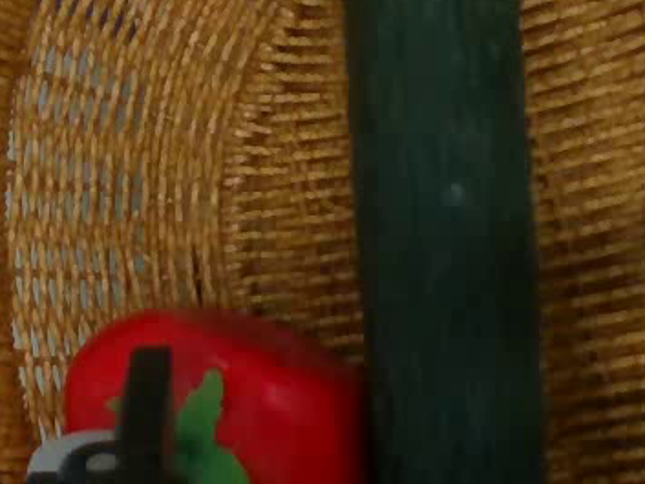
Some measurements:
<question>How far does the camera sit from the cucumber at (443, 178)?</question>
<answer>22.7 cm</answer>
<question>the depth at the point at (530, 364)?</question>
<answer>22.6 cm</answer>
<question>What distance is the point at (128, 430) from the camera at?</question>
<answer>14.6 cm</answer>
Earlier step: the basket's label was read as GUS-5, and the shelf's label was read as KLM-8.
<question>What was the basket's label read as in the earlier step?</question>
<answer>The basket's label was read as GUS-5.</answer>
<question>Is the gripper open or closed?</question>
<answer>It can't be told for sure, as only part of the gripper shows at the bottom left edge.</answer>
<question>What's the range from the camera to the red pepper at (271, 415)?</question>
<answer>22.8 cm</answer>
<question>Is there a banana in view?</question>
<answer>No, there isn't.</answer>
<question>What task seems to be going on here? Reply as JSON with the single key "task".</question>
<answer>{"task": "picking up or placing produce in a woven basket"}</answer>
